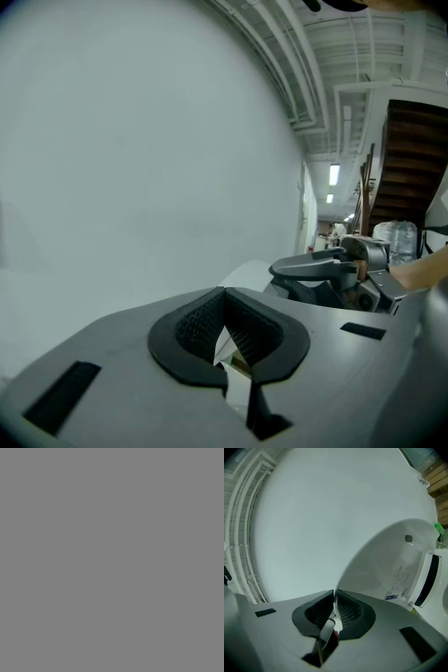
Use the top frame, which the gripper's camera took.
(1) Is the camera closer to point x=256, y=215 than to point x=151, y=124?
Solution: no
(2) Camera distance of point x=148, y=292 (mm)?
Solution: 360
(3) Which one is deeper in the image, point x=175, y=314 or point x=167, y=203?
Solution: point x=167, y=203
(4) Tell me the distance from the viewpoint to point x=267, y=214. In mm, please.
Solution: 1006
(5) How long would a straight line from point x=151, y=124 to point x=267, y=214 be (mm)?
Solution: 927
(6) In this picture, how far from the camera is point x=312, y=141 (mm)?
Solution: 1883
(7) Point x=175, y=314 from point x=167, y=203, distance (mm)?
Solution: 381
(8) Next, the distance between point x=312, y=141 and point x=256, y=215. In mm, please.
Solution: 2232
